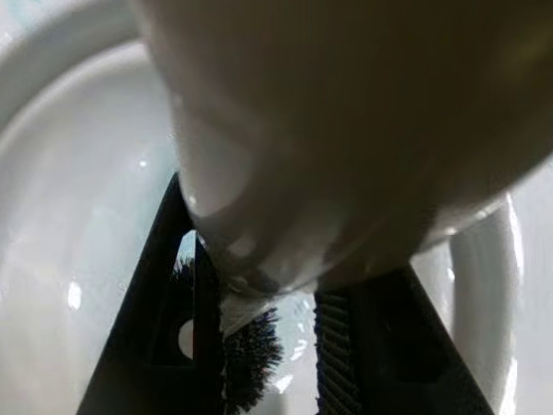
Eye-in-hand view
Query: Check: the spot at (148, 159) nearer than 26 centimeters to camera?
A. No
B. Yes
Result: A.
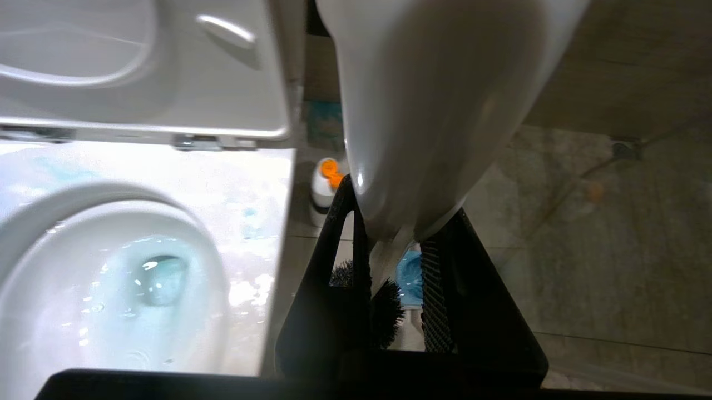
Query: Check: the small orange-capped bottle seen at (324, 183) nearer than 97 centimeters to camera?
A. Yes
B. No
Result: A.
